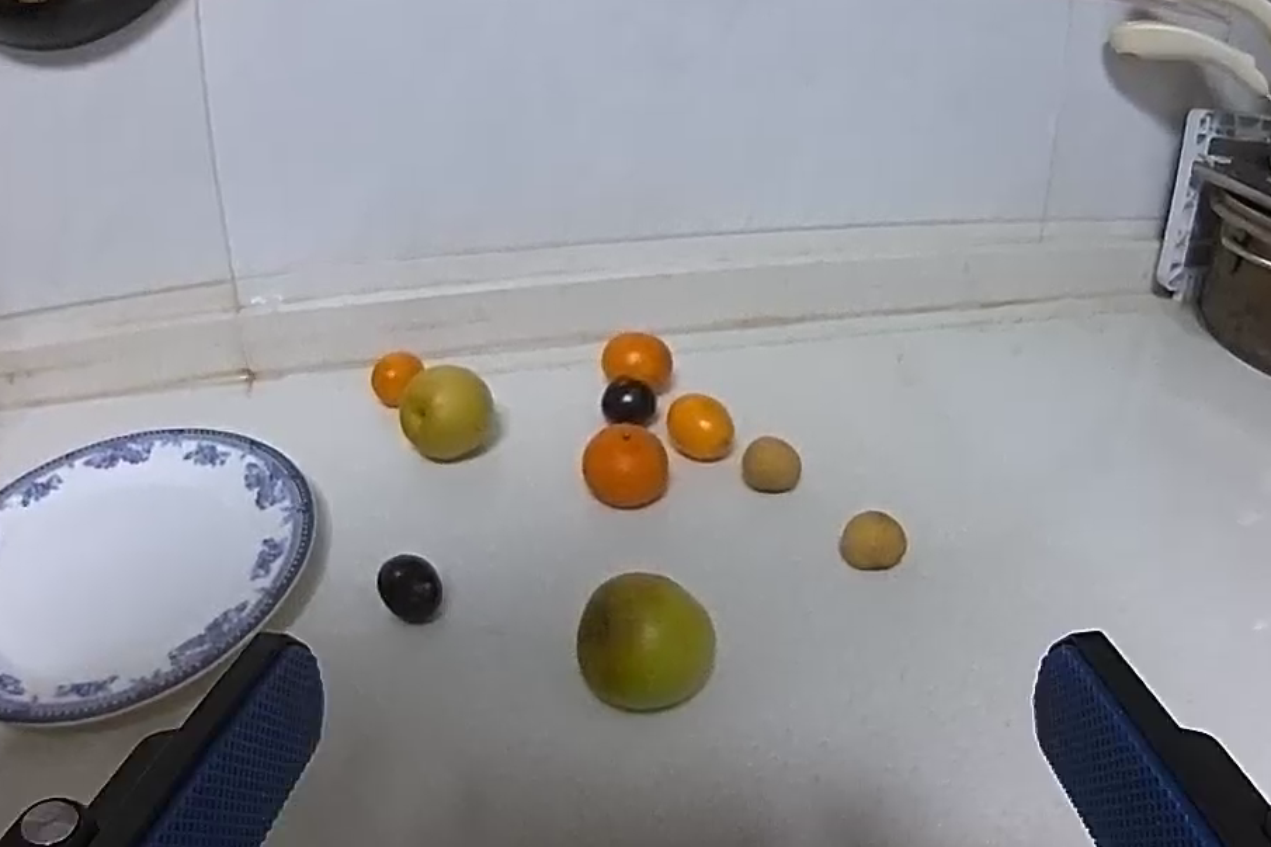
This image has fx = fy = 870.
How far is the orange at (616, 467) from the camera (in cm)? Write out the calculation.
True size ≈ 4.0 cm
Edge pixels: (582, 467), (667, 467)
Apparent size = 667 − 582 = 85 px
Depth = focal length × true size ÷ apparent size = 870 × 4.0 ÷ 85 = 40.9 cm
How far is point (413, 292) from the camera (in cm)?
52.8
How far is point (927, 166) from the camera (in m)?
0.585
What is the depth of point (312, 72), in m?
0.456
